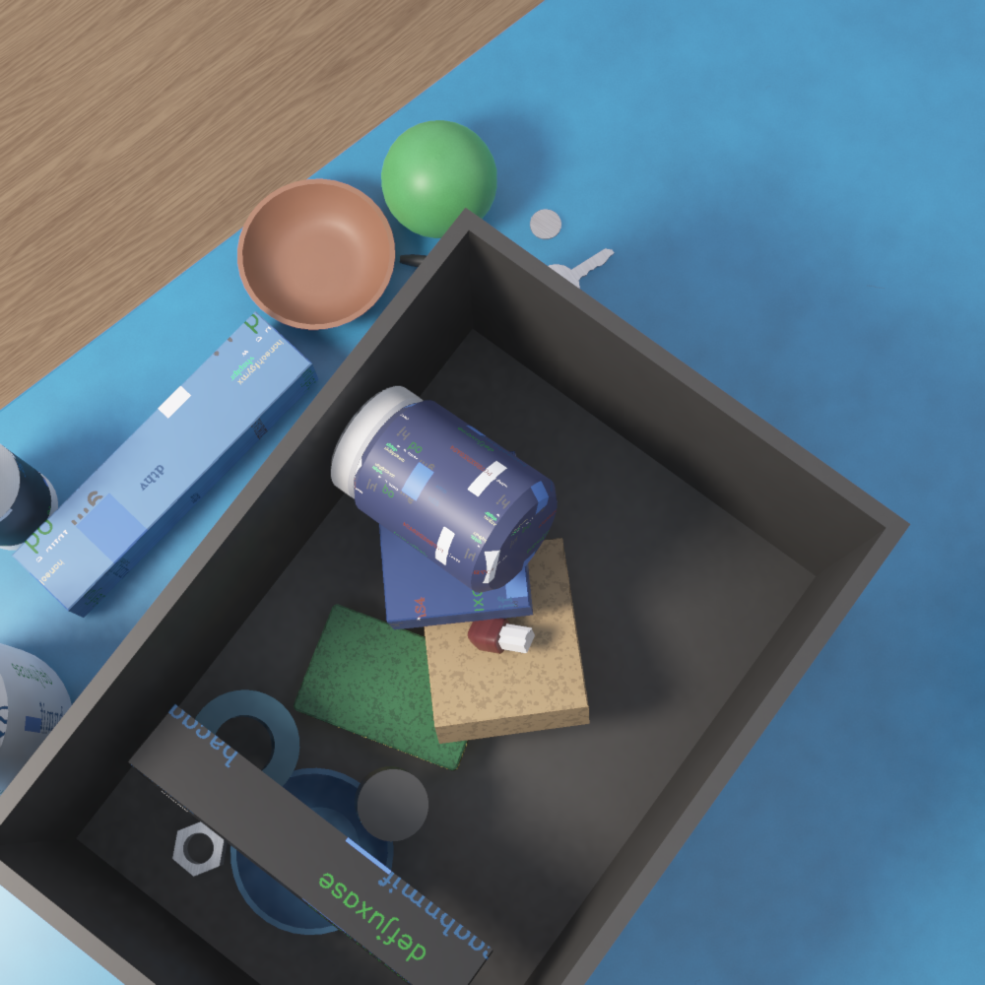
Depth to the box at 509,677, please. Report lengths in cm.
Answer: 85.4
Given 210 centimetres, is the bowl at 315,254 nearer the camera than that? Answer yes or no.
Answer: Yes
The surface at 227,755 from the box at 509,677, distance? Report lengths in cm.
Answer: 15.5
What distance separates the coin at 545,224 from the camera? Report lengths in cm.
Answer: 96.3
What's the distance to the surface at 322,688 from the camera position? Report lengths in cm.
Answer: 88.4
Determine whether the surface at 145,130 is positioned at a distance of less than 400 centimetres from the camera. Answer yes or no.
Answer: Yes
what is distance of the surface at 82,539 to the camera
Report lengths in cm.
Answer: 89.2
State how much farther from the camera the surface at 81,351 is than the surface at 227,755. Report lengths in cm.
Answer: 15.9
